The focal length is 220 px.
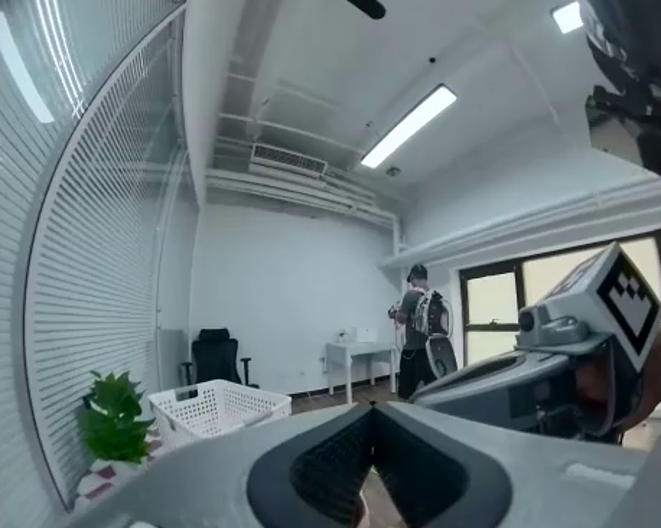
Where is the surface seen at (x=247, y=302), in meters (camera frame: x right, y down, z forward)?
(-1.071, 0.467, 2.760)

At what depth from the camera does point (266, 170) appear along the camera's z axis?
2624mm

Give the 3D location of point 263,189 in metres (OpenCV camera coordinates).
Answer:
(-0.862, -0.948, 2.788)

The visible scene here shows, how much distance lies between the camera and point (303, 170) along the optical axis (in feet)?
8.831

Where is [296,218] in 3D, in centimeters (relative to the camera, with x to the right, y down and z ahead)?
(-51.0, -67.9, 331.4)

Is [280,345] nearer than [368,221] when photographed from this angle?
Yes

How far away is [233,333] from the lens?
2594 mm

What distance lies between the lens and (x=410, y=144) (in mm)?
2688

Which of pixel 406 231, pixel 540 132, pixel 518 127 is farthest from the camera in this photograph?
pixel 406 231

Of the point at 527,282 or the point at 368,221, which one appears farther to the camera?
the point at 368,221

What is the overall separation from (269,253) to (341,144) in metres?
1.647

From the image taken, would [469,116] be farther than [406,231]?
No

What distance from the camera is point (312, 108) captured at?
2375mm

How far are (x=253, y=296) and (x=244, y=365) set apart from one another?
0.955m

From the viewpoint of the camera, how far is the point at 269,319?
2818 mm

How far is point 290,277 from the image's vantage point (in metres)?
3.067

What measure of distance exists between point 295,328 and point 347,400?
3.996 feet

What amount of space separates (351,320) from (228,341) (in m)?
1.755

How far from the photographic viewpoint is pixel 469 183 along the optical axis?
2.606m

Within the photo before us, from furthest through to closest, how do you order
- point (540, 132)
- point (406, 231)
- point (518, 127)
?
point (406, 231) > point (518, 127) > point (540, 132)

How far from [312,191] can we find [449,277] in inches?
92.33

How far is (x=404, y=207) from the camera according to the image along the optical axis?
3779mm

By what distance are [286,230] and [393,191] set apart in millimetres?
1833
